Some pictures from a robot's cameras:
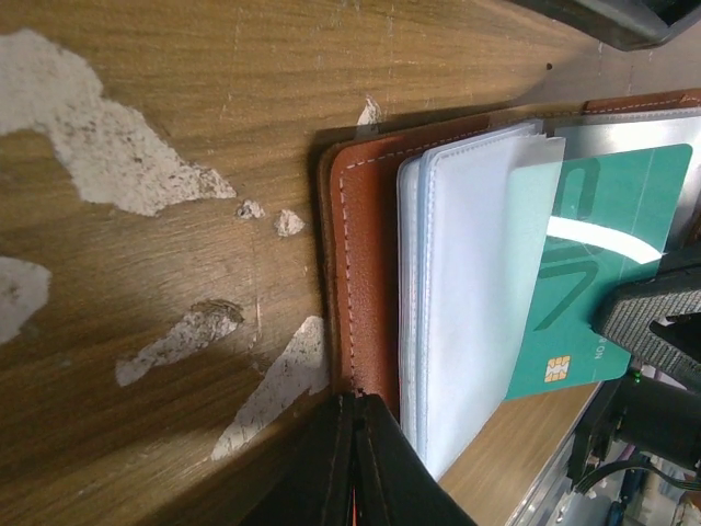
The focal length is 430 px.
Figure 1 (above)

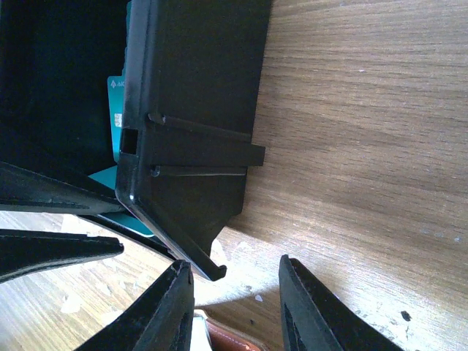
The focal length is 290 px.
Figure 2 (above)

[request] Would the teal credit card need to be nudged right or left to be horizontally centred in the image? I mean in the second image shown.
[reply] Right
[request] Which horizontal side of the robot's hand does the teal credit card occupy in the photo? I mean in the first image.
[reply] Right
